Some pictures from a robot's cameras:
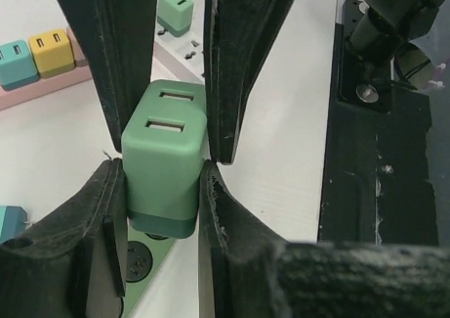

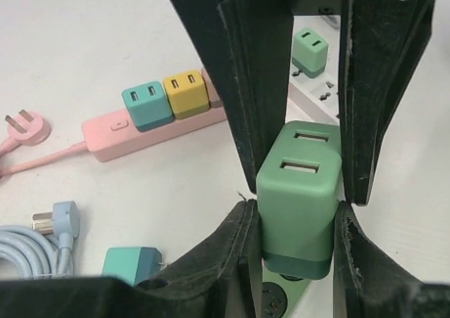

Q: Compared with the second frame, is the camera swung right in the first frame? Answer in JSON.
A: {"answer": "yes"}
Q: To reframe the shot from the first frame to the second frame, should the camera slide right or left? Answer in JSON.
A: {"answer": "left"}
